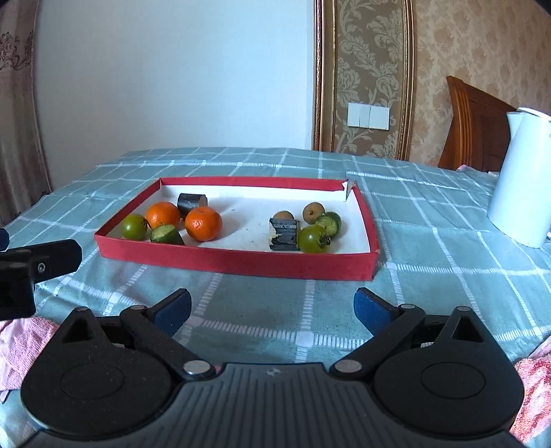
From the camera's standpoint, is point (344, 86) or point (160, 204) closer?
point (160, 204)

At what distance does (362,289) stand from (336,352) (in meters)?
0.08

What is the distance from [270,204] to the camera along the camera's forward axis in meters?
0.38

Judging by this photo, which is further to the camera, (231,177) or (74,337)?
(231,177)

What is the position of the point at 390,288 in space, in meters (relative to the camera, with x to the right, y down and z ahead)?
(0.115, 0.057, 0.230)

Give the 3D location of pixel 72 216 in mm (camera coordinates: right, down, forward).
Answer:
(-362, -24, 360)

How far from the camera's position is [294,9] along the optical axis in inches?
26.98

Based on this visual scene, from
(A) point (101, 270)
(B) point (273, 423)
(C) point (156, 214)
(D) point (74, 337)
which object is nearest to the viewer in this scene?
(B) point (273, 423)

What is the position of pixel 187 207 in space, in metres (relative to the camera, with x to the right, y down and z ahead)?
(-0.110, -0.029, 0.317)

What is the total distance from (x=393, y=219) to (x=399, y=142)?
2.342ft

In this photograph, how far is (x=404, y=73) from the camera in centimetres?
75.6

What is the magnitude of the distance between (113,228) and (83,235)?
3.21 inches

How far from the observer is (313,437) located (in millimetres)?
35

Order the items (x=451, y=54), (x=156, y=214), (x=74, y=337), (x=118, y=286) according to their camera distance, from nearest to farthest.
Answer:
(x=74, y=337) → (x=118, y=286) → (x=156, y=214) → (x=451, y=54)

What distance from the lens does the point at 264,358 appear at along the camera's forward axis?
6.69 inches

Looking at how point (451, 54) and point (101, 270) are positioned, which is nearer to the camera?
point (101, 270)

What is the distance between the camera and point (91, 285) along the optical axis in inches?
8.75

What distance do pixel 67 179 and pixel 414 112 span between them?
1568 mm

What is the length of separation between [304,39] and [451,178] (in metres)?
0.70

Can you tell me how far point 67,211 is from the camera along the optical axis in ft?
1.23

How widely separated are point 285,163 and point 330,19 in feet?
1.93

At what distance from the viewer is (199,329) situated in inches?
7.51

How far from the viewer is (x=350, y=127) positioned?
0.85 metres
